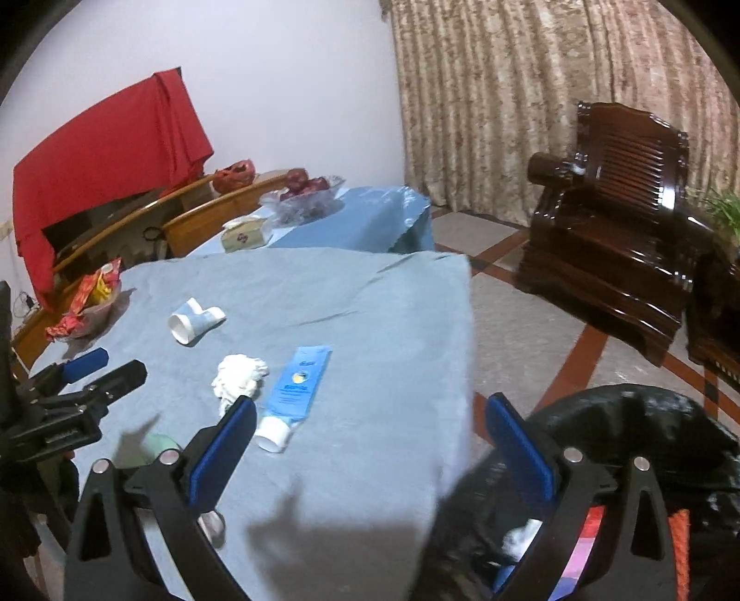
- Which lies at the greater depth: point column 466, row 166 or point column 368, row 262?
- Point column 466, row 166.
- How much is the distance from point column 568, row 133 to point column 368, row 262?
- ~1734 millimeters.
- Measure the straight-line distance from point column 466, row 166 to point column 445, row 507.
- ~2287 millimeters.
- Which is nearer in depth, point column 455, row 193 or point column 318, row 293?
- Point column 318, row 293.
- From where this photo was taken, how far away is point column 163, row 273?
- ~663 millimeters.
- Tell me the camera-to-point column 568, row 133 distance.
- ~1154 millimeters.
